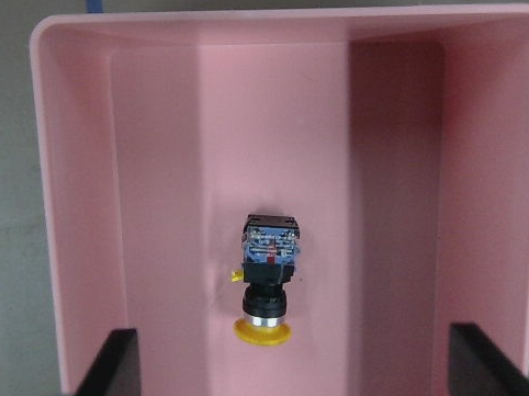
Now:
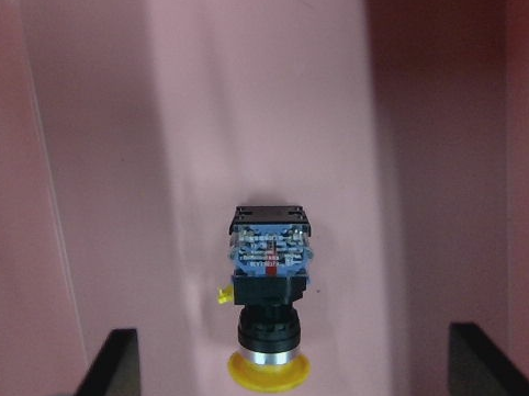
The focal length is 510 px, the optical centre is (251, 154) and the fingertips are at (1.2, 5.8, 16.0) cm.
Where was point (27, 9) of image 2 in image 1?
[115, 64]
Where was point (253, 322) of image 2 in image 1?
[255, 295]
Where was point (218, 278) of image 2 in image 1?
[231, 264]
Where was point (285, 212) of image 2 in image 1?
[283, 220]
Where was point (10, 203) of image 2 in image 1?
[98, 201]
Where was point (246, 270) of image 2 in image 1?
[253, 258]
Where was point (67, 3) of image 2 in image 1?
[142, 63]
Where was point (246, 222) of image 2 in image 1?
[256, 225]
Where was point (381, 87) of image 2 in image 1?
[355, 137]
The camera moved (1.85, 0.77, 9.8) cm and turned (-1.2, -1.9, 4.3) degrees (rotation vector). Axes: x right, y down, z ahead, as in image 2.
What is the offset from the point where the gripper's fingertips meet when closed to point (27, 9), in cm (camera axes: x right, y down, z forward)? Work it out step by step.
Same point in image 1: (115, 64)
Lens distortion: small
Corrected for the turn = (115, 64) rotated by (1.2, 1.9, -4.3) degrees = (126, 64)
Shift in x = 126 − 27 = 99 px
Pixels from centre = 126 − 251 = -125 px
Depth = (focal length × move right − pixels from centre × move ahead) ÷ shift = (510 × 1.85 − (-125) × 9.8) ÷ 99 = (943.5 − (-1225)) ÷ 99 = 2168.5 ÷ 99 = 21.9 cm
Right of the camera = (x − centre x) × depth ÷ focal length = (27 − 251) × 21.9 ÷ 510 = -9.6 cm
Down from the camera = (y − centre y) × depth ÷ focal length = (9 − 154) × 21.9 ÷ 510 = -6.2 cm
Offset = (right, down, depth) − fingertips = (-9.6, -6.2, 21.9) − (1.2, 5.8, 16.0) = (-10.8, -12.0, 5.9) cm
Would closing now pinch that exact spot? no
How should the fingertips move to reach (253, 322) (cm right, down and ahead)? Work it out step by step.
Same point in image 1: (255, 295)
Lens distortion: small
Corrected for the turn = (255, 295) rotated by (1.2, 1.9, -4.3) degrees = (282, 282)
Shift in y = 282 − 322 = -40 px
Pixels from centre = 282 − 154 = 128 px
Depth = (focal length × move down − pixels from centre × move ahead) ÷ shift = (510 × 0.77 − 128 × 9.8) ÷ (-40) = (392.7 − 1254.4) ÷ (-40) = -861.7 ÷ (-40) = 21.5 cm
Right of the camera = (x − centre x) × depth ÷ focal length = (253 − 251) × 21.5 ÷ 510 = 0.1 cm
Down from the camera = (y − centre y) × depth ÷ focal length = (322 − 154) × 21.5 ÷ 510 = 7.1 cm
Offset = (right, down, depth) − fingertips = (0.1, 7.1, 21.5) − (1.2, 5.8, 16.0) = (-1.1, 1.3, 5.5) cm
Would closing now pinch that exact spot? no
